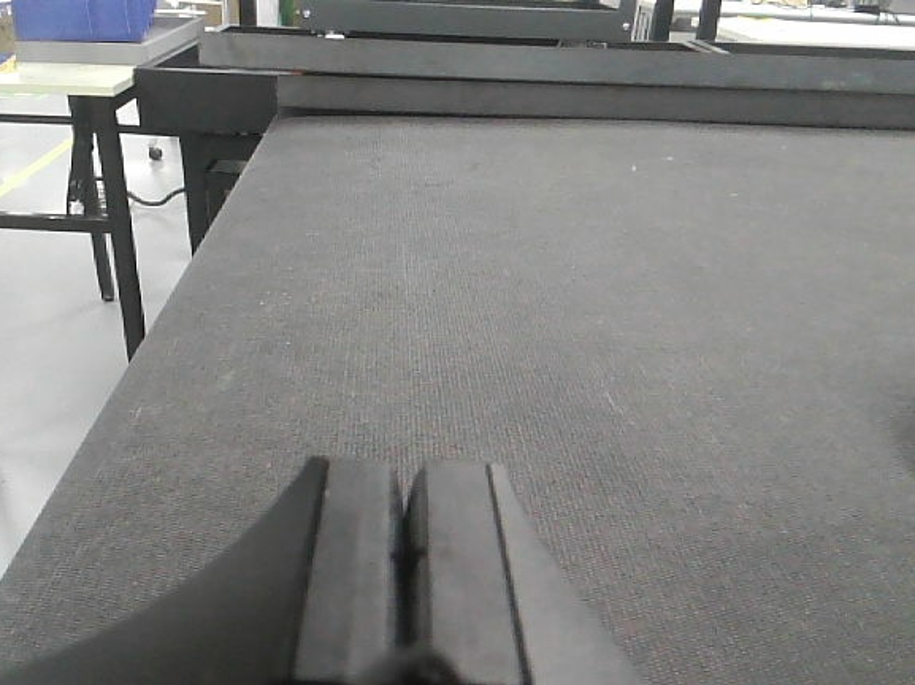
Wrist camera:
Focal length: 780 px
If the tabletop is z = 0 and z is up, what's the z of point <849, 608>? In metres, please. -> Its height is 0.000 m.
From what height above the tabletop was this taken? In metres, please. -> It's 0.202 m up.
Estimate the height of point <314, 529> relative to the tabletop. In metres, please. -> Its height is 0.139 m.
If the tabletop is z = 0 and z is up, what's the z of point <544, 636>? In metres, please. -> Its height is 0.141 m.
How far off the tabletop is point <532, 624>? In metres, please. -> It's 0.140 m up.
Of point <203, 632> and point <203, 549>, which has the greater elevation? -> Point <203, 632> is higher.
